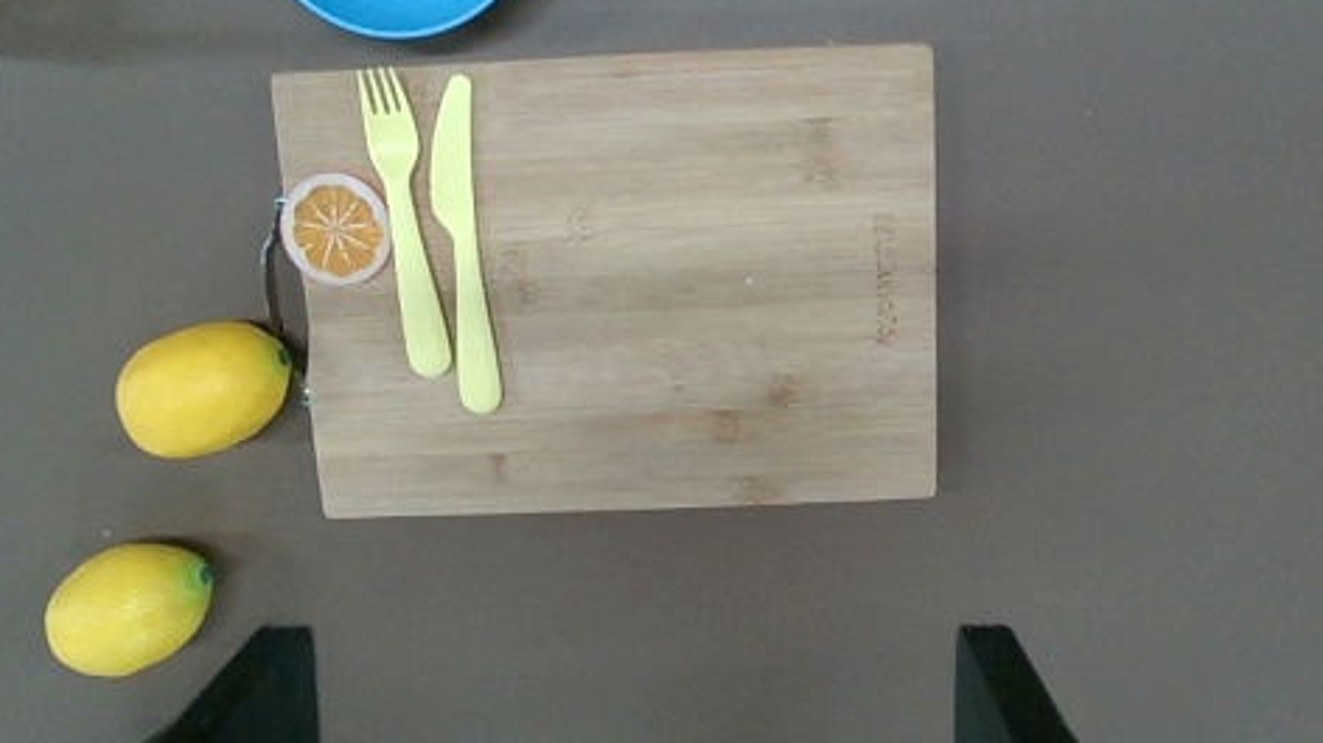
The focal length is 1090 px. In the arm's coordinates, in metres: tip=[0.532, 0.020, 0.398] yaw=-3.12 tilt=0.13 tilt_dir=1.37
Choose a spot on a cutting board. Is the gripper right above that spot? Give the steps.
Cutting board: at (707, 225)
Where the gripper would land: (709, 192)
Gap right in the image ≈ -0.001 m
Gap up in the image ≈ -0.016 m
Image right, in the arm's axes = (cos(yaw), sin(yaw)) = (cos(-3.12), sin(-3.12)) = (-1.000, -0.022)
Image up, in the arm's axes = (-sin(yaw), cos(yaw)) = (0.022, -1.000)
Move = gap right × image right + gap up × image up = -0.001 × (-1.000, -0.022) + (-0.016) × (0.022, -1.000) = (0.001, 0.016) m
New position = tip + move = (0.532, 0.020) + (0.001, 0.016) = (0.533, 0.036) m
Length of the move = √(0.001² + 0.016²) = 0.016 m
Lined up (within 0.02 m)? 0.016 < 0.02, so yes
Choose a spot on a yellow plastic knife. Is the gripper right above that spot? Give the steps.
Yellow plastic knife: at (452, 144)
Where the gripper would land: (709, 192)
Gap right in the image ≈ -0.127 m
Gap up in the image ≈ 0.027 m
Image right, in the arm's axes = (cos(yaw), sin(yaw)) = (cos(-3.12), sin(-3.12)) = (-1.000, -0.022)
Image up, in the arm's axes = (-sin(yaw), cos(yaw)) = (0.022, -1.000)
Move = gap right × image right + gap up × image up = -0.127 × (-1.000, -0.022) + 0.027 × (0.022, -1.000) = (0.128, -0.024) m
New position = tip + move = (0.532, 0.020) + (0.128, -0.024) = (0.660, -0.004) m
Length of the move = √(0.128² + (-0.024)²) = 0.130 m
Lined up (within 0.02 m)? 0.130 ≥ 0.02, so no
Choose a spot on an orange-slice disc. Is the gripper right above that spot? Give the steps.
Orange-slice disc: at (334, 220)
Where the gripper would land: (709, 192)
Gap right in the image ≈ -0.190 m
Gap up in the image ≈ -0.011 m
Image right, in the arm's axes = (cos(yaw), sin(yaw)) = (cos(-3.12), sin(-3.12)) = (-1.000, -0.022)
Image up, in the arm's axes = (-sin(yaw), cos(yaw)) = (0.022, -1.000)
Move = gap right × image right + gap up × image up = -0.190 × (-1.000, -0.022) + (-0.011) × (0.022, -1.000) = (0.190, 0.015) m
New position = tip + move = (0.532, 0.020) + (0.190, 0.015) = (0.722, 0.035) m
Length of the move = √(0.190² + 0.015²) = 0.191 m
Lined up (within 0.02 m)? 0.191 ≥ 0.02, so no
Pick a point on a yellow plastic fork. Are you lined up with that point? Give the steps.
Yellow plastic fork: at (391, 127)
Where the gripper would land: (709, 192)
Gap right in the image ≈ -0.157 m
Gap up in the image ≈ 0.036 m
Image right, in the arm's axes = (cos(yaw), sin(yaw)) = (cos(-3.12), sin(-3.12)) = (-1.000, -0.022)
Image up, in the arm's axes = (-sin(yaw), cos(yaw)) = (0.022, -1.000)
Move = gap right × image right + gap up × image up = -0.157 × (-1.000, -0.022) + 0.036 × (0.022, -1.000) = (0.158, -0.033) m
New position = tip + move = (0.532, 0.020) + (0.158, -0.033) = (0.690, -0.013) m
Length of the move = √(0.158² + (-0.033)²) = 0.161 m
Lined up (within 0.02 m)? 0.161 ≥ 0.02, so no
